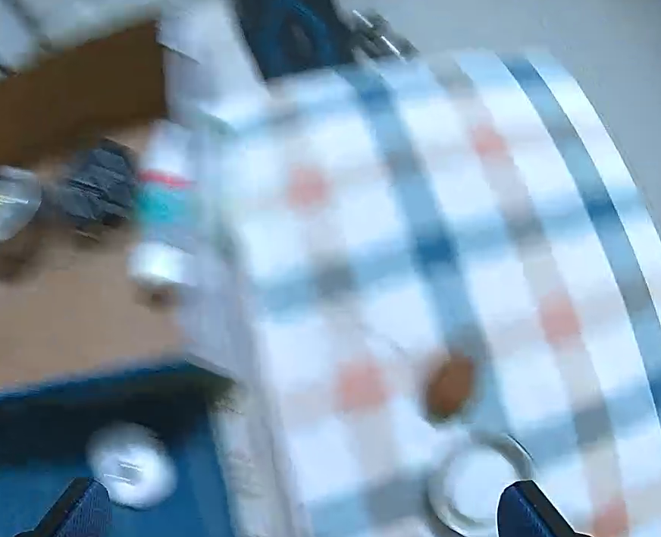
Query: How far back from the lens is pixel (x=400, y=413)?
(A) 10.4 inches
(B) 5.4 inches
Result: A
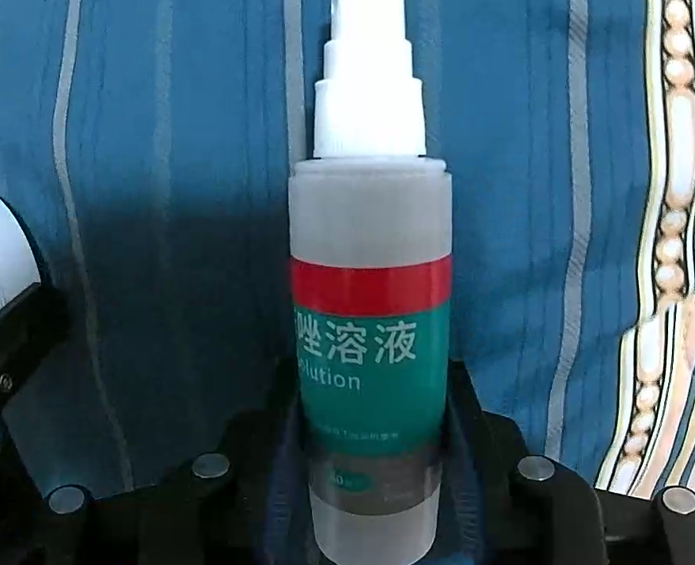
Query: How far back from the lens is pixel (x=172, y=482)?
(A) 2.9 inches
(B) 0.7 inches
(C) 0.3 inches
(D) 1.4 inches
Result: A
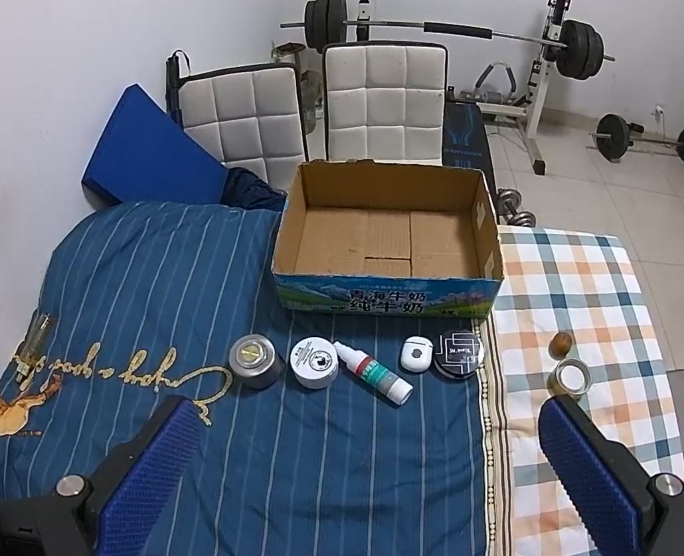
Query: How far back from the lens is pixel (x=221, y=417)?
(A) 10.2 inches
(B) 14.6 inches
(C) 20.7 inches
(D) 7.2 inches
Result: C
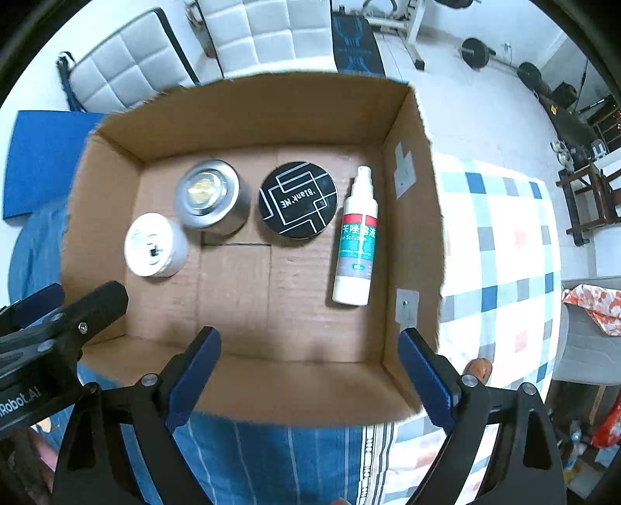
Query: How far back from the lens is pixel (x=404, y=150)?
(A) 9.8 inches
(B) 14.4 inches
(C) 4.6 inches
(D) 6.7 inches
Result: D
